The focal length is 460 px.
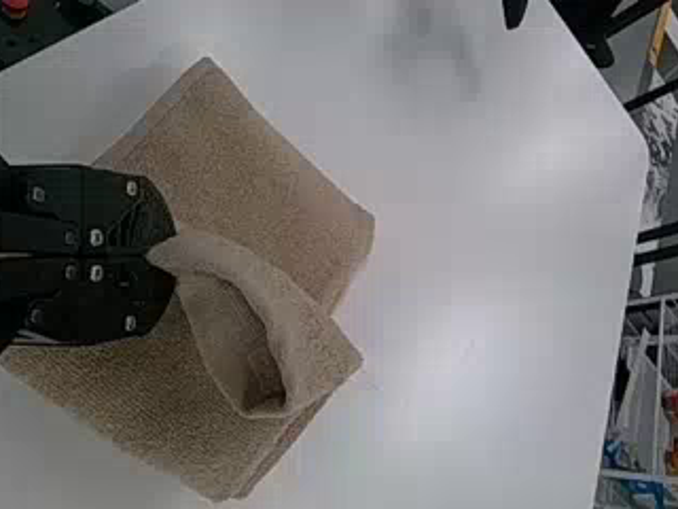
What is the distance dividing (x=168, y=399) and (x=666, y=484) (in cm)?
169.6

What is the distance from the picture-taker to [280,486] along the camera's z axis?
0.941 feet

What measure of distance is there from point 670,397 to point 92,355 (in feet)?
5.789

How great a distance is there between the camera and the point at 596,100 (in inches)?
28.80

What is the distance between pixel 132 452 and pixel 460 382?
26.8 centimetres

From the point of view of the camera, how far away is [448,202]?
0.454 meters

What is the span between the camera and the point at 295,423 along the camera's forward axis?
285 mm

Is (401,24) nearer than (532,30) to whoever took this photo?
Yes

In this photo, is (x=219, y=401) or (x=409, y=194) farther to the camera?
(x=409, y=194)

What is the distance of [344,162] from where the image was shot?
39.2 centimetres

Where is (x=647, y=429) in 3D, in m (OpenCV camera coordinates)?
(1.206, 0.685, 1.808)

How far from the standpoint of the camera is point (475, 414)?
398mm

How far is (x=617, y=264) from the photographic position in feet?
2.040

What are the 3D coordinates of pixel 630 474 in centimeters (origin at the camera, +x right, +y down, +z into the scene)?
(86.1, 64.9, 136.5)

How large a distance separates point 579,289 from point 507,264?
13.4cm

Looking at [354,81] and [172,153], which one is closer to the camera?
[172,153]

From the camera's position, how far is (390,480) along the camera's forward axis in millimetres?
333
